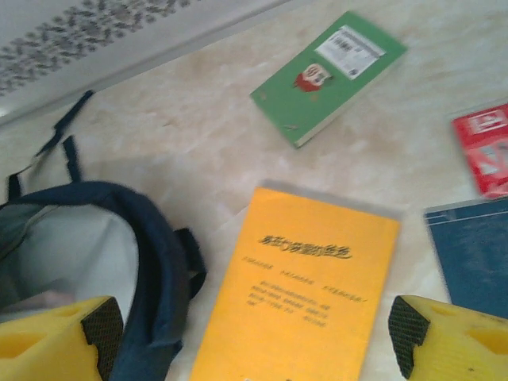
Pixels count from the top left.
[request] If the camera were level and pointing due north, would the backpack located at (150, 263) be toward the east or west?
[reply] west
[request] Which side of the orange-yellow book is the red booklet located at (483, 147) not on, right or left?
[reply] left
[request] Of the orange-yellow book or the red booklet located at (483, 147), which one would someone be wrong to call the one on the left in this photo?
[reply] the red booklet
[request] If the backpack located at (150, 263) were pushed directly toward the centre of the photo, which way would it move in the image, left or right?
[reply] right
